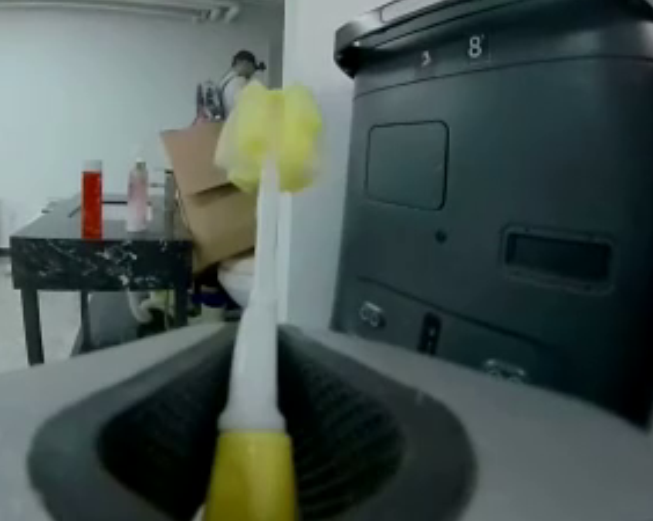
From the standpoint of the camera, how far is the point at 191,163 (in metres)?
0.99

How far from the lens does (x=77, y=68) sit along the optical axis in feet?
7.61

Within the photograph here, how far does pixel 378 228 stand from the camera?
0.57 meters

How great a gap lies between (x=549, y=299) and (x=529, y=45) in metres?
0.29

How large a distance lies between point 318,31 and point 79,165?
9.678ft

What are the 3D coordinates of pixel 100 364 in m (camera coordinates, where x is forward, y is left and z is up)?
(0.078, 0.054, -0.029)

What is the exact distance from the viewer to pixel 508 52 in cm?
35.2

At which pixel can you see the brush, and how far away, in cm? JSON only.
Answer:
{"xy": [267, 135], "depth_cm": 15.5}

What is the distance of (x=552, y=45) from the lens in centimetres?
31.4

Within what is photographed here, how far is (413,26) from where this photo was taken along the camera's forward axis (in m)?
0.40

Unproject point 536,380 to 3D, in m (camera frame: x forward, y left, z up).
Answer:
(0.402, -0.246, -0.150)

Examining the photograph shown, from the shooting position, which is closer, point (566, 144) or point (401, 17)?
point (566, 144)

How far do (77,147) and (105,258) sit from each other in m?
2.60

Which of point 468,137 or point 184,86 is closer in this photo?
point 468,137

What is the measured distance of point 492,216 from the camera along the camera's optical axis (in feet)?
1.36

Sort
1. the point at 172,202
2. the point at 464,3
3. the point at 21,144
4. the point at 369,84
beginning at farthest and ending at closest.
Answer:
1. the point at 21,144
2. the point at 172,202
3. the point at 369,84
4. the point at 464,3

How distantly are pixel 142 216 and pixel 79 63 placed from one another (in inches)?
106.08

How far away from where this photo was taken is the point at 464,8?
0.33 m
